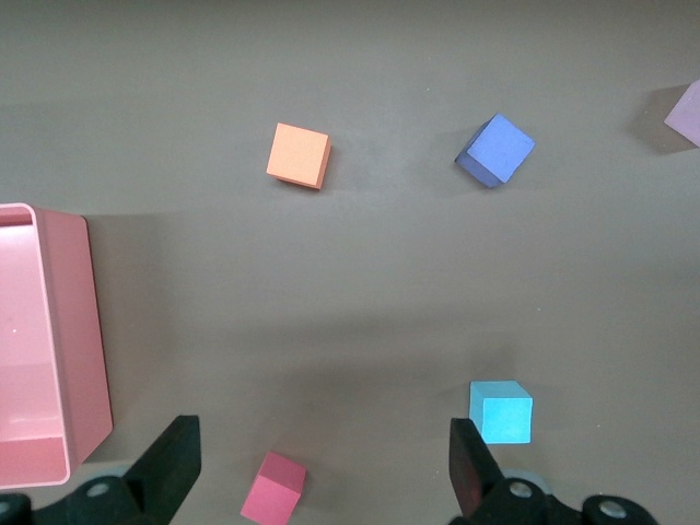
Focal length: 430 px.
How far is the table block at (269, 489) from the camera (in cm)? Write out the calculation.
Physical size ≈ 5.9 cm
Edges: (254, 482), (297, 502)
Size in pixels = √((297 - 254)² + (502 - 482)²) = 47 px
Distance from the camera = focal length · physical size / size in pixels = 430 · 5.9 / 47 = 54.0 cm
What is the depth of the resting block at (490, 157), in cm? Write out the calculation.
Physical size ≈ 7.5 cm
Edges: (475, 178), (515, 126)
Size in pixels = √((515 - 475)² + (178 - 126)²) = 66 px
Distance from the camera = focal length · physical size / size in pixels = 430 · 7.5 / 66 = 48.9 cm
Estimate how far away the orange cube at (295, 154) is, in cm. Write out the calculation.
Physical size ≈ 6.5 cm
Edges: (271, 149), (326, 162)
Size in pixels = √((326 - 271)² + (162 - 149)²) = 57 px
Distance from the camera = focal length · physical size / size in pixels = 430 · 6.5 / 57 = 49.0 cm
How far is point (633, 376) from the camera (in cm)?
57.4
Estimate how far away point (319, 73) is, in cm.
54.0
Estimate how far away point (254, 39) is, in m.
0.537
